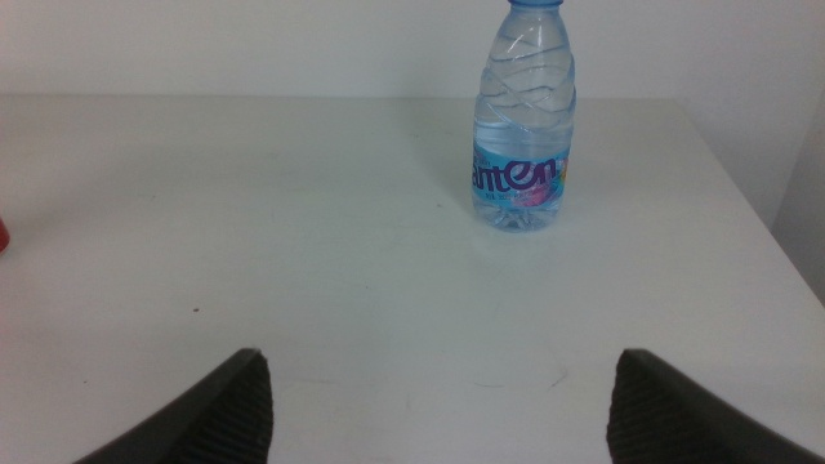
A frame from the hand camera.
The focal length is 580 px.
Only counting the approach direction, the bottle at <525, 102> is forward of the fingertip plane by 26 cm.
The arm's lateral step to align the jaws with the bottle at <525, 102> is 6 cm to the right.
